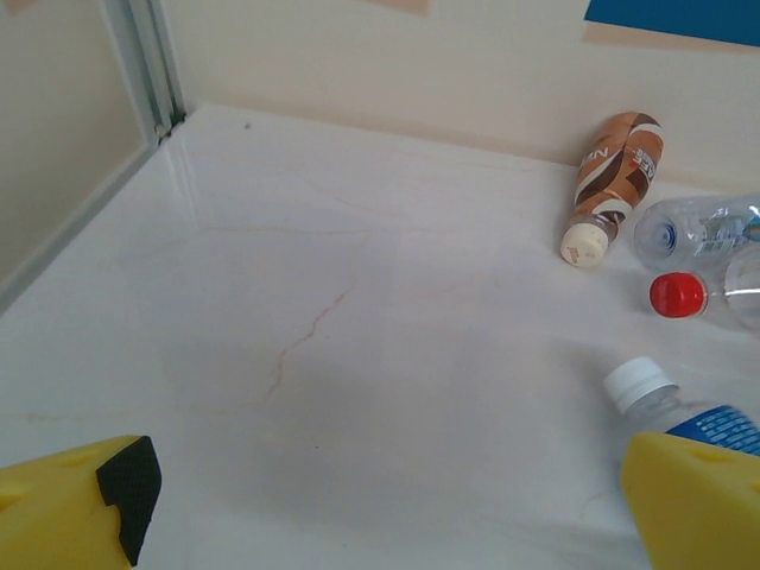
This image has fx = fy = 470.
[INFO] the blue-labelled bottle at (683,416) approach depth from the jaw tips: 104 mm
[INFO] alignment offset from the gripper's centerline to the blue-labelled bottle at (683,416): 143 mm to the right and 81 mm down
